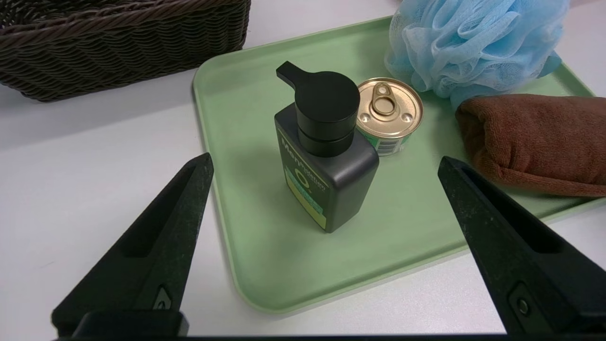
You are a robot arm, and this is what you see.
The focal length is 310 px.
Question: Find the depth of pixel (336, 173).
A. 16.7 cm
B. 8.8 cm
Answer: A.

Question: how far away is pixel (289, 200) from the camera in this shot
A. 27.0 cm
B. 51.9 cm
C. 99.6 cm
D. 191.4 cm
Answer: A.

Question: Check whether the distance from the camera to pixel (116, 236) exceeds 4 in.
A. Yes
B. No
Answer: A.

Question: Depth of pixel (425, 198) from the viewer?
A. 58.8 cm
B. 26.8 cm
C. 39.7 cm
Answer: B.

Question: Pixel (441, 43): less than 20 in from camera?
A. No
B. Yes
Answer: B.

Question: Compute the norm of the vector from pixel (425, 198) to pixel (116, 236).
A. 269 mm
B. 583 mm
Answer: A.

